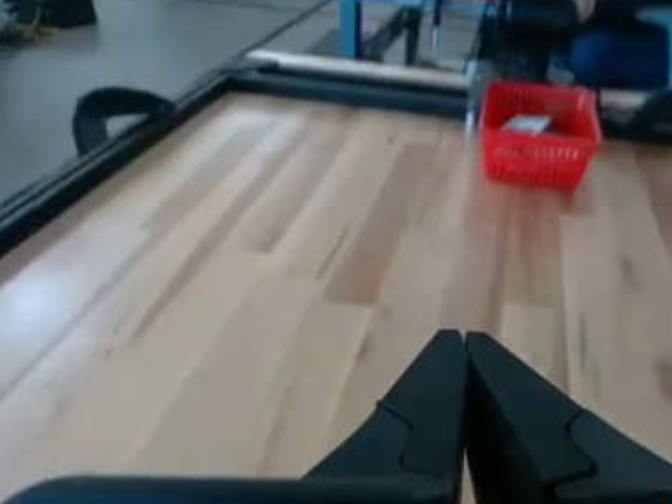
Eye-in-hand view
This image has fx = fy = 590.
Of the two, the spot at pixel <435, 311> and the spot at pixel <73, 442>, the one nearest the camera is the spot at pixel <73, 442>.
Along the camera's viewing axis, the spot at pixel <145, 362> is 14.7 inches out.
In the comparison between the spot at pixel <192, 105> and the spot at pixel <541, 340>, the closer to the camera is the spot at pixel <541, 340>.
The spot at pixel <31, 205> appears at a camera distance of 20.1 inches.
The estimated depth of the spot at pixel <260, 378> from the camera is 14.1 inches.
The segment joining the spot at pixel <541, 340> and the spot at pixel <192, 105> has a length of 19.9 inches.
